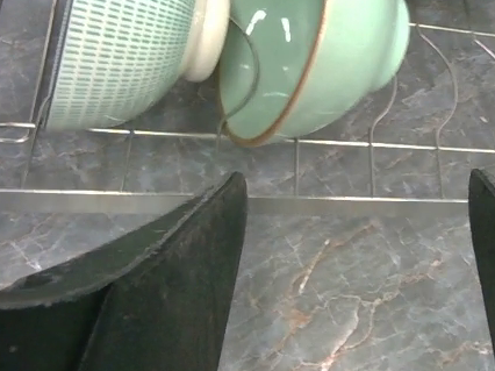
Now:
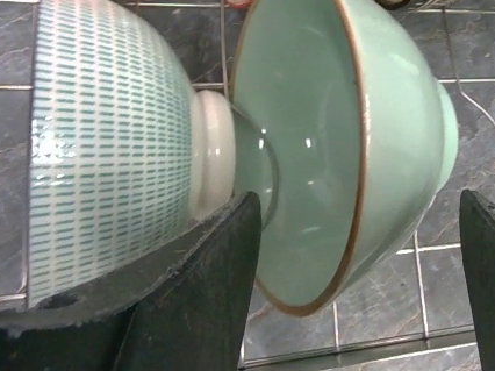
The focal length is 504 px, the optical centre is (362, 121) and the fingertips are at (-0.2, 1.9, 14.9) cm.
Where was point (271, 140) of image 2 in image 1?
[254, 37]
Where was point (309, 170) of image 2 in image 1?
[285, 59]
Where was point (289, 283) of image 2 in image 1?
[248, 125]
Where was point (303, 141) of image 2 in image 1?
[284, 35]
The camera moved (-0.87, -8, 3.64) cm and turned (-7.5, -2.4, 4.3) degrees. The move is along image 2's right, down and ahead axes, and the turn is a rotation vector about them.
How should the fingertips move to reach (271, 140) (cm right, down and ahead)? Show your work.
Match in image 1: (254, 37)
Lens distortion: small
With the camera's turn undone = (254, 37) rotated by (7.5, 2.4, -4.3) degrees = (264, -24)
Parallax in y = -24 - 140 = -164 px
Pixels from centre = -24 - 121 = -145 px
Depth = (focal length · move down - pixels from centre · move ahead) / parallax = (504 · (-8) - (-145) · 3.64) / (-164) = (-4032 - (-527.8)) / (-164) = -3504.2 / (-164) = 21.4 cm
Right of the camera = (x - centre x) · depth / focal length = (271 - 362) · 21.4 / 504 = -3.9 cm
Down from the camera = (y - centre y) · depth / focal length = (140 - 121) · 21.4 / 504 = 0.8 cm
From the fingertips = (right, down, depth) - fingertips = (-3.9, 0.8, 21.4) - (-0.2, 1.9, 14.9) = (-3.7, -1.1, 6.5) cm
Is that point where the fingertips would close? no
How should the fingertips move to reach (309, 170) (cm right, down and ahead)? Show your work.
Match in image 1: (285, 59)
Lens distortion: small
With the camera's turn undone = (285, 59) rotated by (7.5, 2.4, -4.3) degrees = (298, -4)
Parallax in y = -4 - 170 = -174 px
Pixels from centre = -4 - 121 = -125 px
Depth = (focal length · move down - pixels from centre · move ahead) / parallax = (504 · (-8) - (-125) · 3.64) / (-174) = (-4032 - (-455)) / (-174) = -3577 / (-174) = 20.6 cm
Right of the camera = (x - centre x) · depth / focal length = (309 - 362) · 20.6 / 504 = -2.2 cm
Down from the camera = (y - centre y) · depth / focal length = (170 - 121) · 20.6 / 504 = 2.0 cm
From the fingertips = (right, down, depth) - fingertips = (-2.2, 2.0, 20.6) - (-0.2, 1.9, 14.9) = (-2.0, 0.1, 5.7) cm
Is that point where the fingertips would close? no
